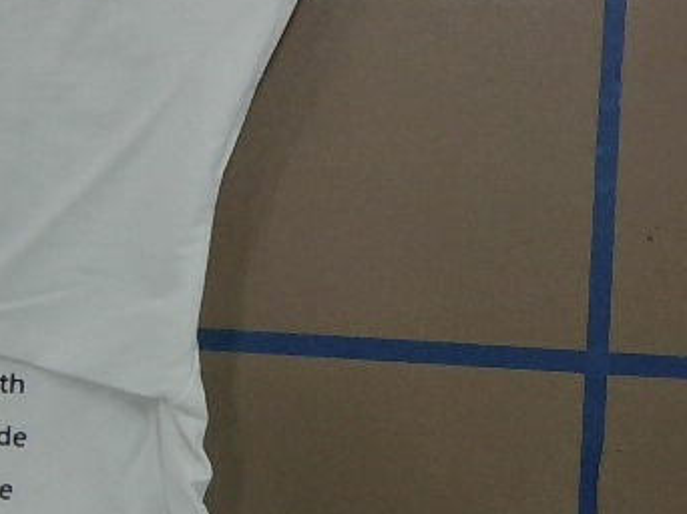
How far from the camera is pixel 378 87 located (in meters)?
0.416

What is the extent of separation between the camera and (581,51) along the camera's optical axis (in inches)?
16.48

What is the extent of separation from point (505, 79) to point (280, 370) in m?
0.165

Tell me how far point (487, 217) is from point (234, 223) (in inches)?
4.44

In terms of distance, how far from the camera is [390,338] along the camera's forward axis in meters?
0.411

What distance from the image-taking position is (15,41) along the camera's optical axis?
0.412 meters

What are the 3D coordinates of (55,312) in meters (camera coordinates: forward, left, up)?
(0.405, 0.126, -0.024)

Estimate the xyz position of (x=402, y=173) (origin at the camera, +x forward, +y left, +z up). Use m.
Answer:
(0.415, -0.026, 0.037)

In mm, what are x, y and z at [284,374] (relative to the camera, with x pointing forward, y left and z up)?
(410, 26, -52)

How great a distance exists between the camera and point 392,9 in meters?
0.418

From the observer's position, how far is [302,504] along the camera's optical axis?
16.02 inches

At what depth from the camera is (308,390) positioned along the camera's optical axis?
0.409 m

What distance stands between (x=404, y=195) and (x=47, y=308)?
0.540 ft

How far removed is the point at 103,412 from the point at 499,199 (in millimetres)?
198

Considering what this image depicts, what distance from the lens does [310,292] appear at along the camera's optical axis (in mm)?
411

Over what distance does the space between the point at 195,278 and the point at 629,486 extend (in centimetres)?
21.1

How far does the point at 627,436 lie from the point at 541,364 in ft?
0.161

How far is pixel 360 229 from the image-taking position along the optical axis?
1.355 ft
